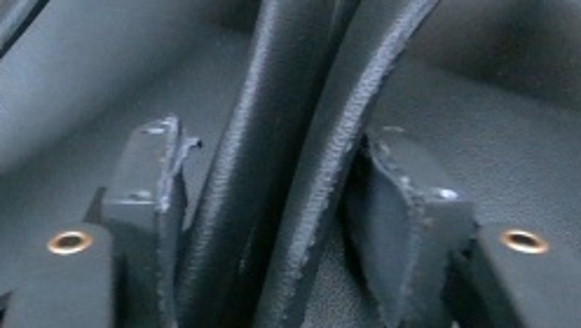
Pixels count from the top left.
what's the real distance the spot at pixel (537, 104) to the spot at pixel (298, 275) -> 7.5 cm
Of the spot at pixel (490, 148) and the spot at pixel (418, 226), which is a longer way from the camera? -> the spot at pixel (490, 148)
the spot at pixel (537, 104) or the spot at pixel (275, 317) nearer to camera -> the spot at pixel (275, 317)
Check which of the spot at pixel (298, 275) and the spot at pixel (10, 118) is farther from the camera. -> the spot at pixel (10, 118)
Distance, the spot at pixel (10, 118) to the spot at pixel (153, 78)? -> 4.3 cm
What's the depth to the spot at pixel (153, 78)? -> 14.3 cm
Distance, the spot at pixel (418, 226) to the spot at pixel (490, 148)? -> 4.8 cm
